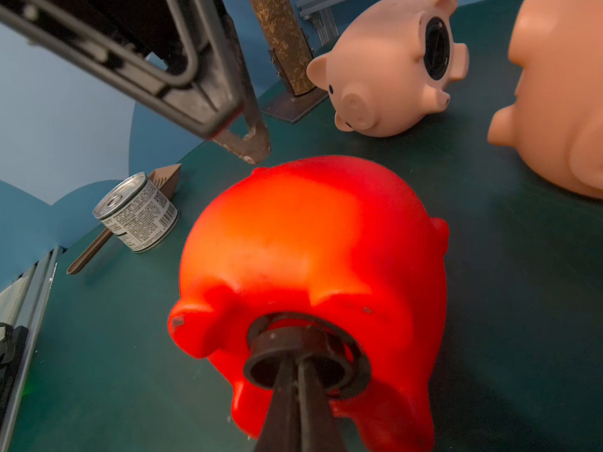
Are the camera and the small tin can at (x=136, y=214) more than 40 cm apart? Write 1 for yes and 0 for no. 0
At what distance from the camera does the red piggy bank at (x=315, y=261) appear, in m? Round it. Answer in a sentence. From the viewpoint of this photo, the red piggy bank at (x=315, y=261) is 0.08 m away.
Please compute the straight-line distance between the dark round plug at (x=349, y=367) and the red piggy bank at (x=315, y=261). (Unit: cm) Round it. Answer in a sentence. distance from the dark round plug at (x=349, y=367) to the red piggy bank at (x=315, y=261) is roughly 3 cm
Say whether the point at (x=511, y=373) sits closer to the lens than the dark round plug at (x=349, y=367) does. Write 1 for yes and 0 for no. 0
